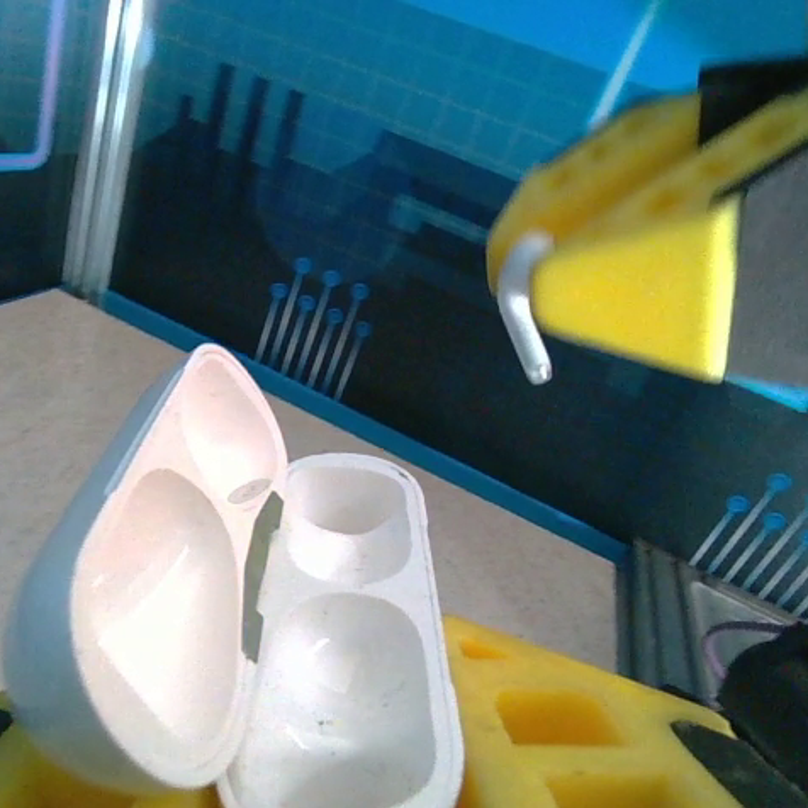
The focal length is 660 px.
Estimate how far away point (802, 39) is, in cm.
52.5
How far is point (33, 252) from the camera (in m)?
0.767
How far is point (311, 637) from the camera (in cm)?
6.9
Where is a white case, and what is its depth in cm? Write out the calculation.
Position in the image: (218, 632)
Edges: (68, 508), (462, 771)
Size in pixels = sqrt((462 - 68)^2 + (771 - 508)^2) = 474 px
Actual size: about 4.0 cm
Depth = focal length * actual size / size in pixels = 660 * 4.0 / 474 = 5.6 cm
